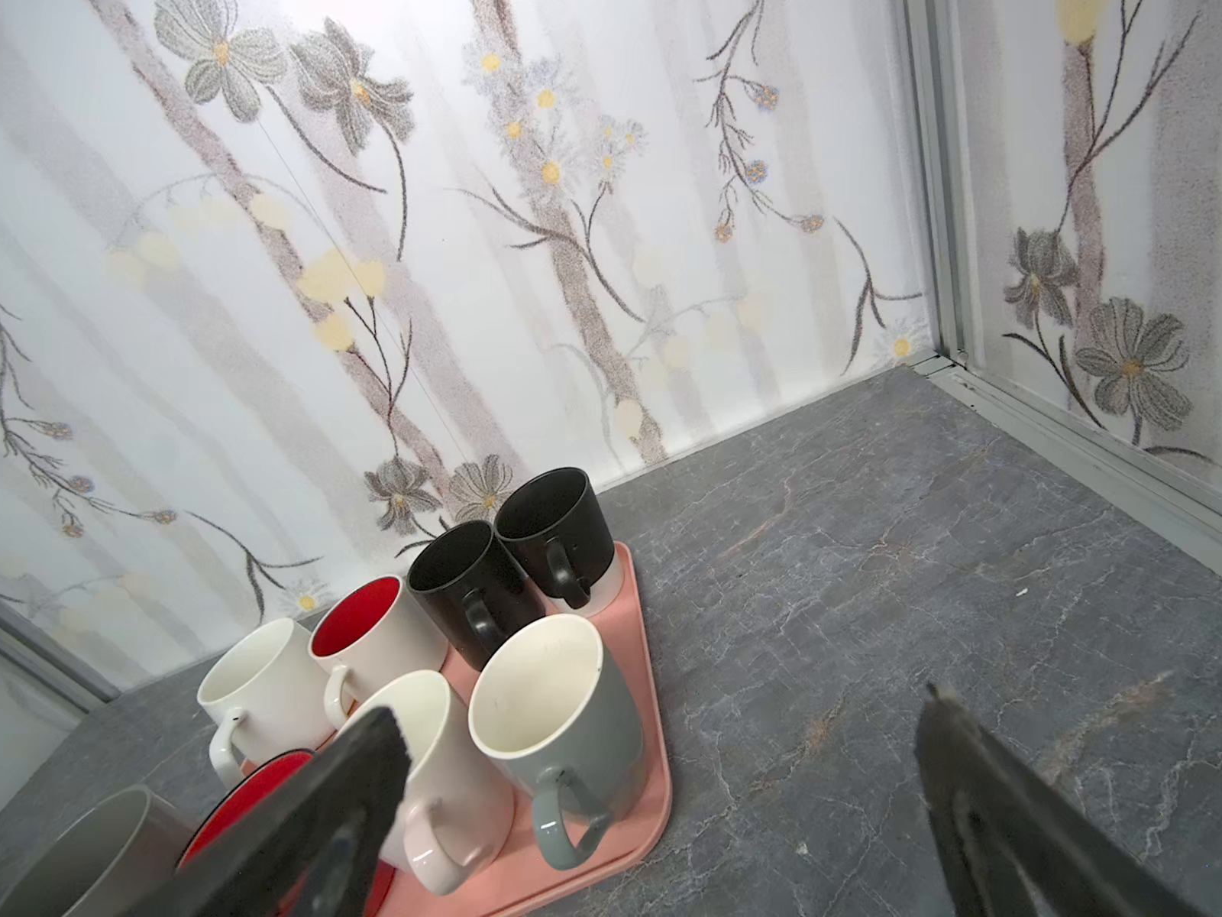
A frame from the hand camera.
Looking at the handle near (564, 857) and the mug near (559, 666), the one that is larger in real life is the mug.
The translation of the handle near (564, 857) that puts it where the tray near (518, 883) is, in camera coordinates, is 0.040 meters left, 0.068 meters down and 0.071 meters forward.
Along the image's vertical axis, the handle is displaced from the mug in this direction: down.
